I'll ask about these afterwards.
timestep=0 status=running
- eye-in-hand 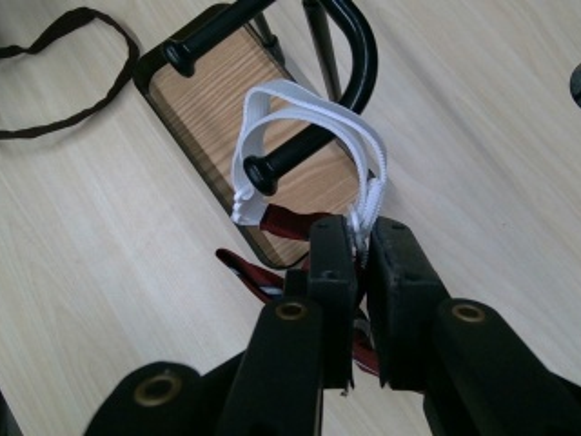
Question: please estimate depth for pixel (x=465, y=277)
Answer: 28.4 centimetres

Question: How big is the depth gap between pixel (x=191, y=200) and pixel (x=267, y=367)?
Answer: 26.3 centimetres

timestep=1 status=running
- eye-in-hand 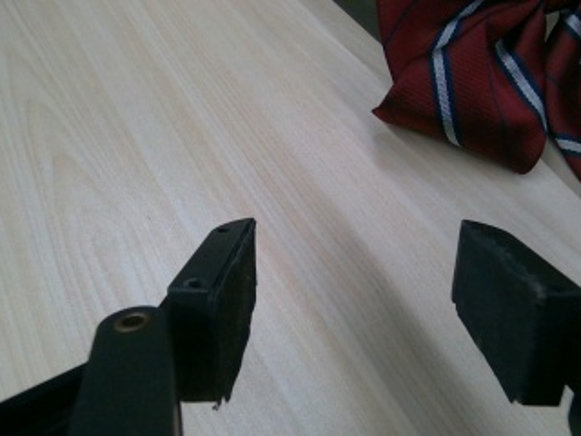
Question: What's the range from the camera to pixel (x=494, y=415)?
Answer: 12.9 centimetres

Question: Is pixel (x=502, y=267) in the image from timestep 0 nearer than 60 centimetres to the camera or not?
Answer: yep

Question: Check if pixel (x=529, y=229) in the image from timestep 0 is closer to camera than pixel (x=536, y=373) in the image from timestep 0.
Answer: nope

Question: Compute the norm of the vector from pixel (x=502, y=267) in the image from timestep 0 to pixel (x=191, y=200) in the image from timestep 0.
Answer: 24.3 centimetres

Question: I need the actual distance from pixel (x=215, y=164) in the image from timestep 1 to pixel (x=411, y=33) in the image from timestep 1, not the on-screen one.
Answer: 9.9 centimetres

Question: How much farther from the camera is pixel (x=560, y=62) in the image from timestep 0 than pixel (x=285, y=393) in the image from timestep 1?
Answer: 14.9 centimetres

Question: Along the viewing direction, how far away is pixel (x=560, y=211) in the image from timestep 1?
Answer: 14.5 centimetres

